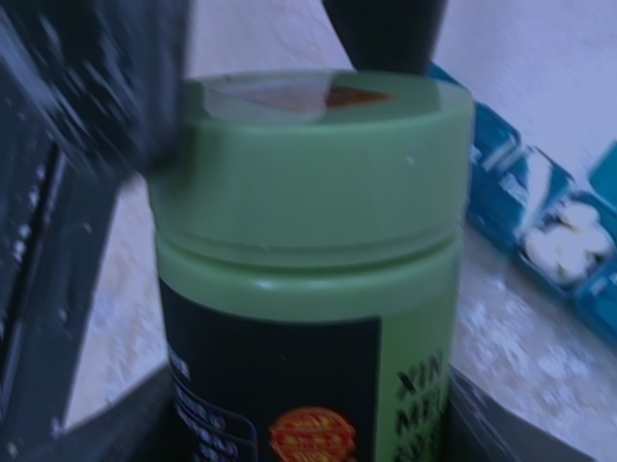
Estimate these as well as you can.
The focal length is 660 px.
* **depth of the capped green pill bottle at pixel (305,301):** 8.6 centimeters.
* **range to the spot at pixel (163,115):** 7.2 centimeters.
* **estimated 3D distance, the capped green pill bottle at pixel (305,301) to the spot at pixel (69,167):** 28.3 centimeters.
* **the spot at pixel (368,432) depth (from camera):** 9.6 centimeters.
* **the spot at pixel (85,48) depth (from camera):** 6.9 centimeters.
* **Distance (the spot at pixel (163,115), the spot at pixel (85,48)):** 1.0 centimeters.
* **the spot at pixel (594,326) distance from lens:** 24.7 centimeters.
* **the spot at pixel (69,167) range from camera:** 33.8 centimeters.
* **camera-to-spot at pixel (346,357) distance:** 9.0 centimeters.
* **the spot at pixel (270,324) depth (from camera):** 8.8 centimeters.
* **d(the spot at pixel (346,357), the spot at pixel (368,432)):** 1.4 centimeters.
